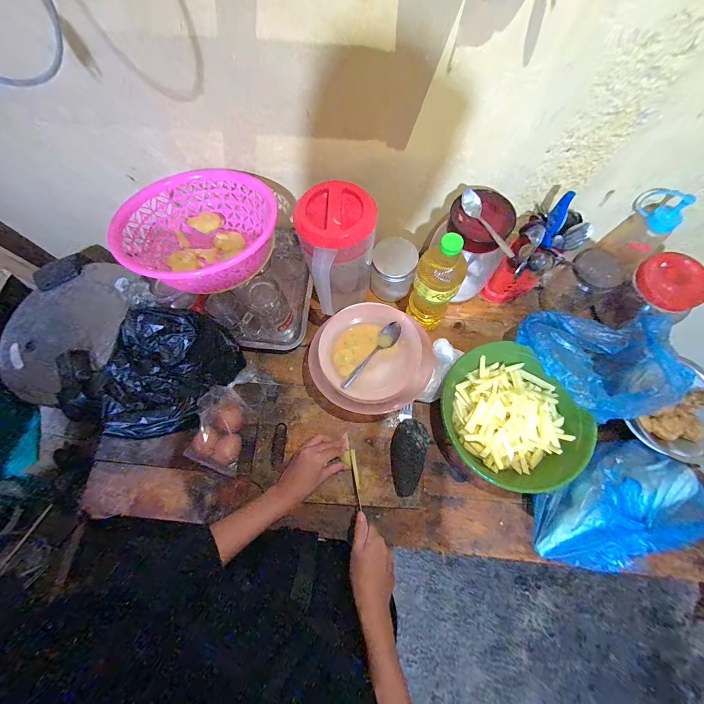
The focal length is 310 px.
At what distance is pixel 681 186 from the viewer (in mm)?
503

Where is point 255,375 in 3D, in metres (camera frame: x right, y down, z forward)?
(-0.197, 0.048, 0.623)

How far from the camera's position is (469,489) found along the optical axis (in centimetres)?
54.1

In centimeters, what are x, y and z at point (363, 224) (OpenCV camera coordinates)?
(1.8, -19.3, 46.5)

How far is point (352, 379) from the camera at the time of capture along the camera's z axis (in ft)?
1.835

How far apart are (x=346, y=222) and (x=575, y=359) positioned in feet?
1.365

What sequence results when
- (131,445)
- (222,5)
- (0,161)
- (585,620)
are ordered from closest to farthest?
(222,5) → (131,445) → (0,161) → (585,620)

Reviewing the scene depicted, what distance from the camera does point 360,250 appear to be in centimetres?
48.6

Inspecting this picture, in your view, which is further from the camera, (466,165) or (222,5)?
(466,165)

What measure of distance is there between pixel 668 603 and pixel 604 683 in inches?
14.97

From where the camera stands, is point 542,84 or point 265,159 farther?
point 265,159

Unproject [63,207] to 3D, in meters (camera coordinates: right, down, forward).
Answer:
(-0.949, -0.473, 1.010)

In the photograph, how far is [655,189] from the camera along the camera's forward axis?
20.24 inches

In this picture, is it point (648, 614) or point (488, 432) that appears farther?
point (648, 614)

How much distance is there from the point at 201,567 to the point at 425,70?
31.87 inches

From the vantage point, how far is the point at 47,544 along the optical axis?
557mm

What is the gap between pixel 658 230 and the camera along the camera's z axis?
52.3cm

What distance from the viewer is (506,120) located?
449 millimetres

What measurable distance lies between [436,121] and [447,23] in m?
0.110

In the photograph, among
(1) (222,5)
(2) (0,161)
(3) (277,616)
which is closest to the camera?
(1) (222,5)

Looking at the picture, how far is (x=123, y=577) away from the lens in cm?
53.1

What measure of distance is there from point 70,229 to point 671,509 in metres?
1.740

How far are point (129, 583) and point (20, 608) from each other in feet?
0.521
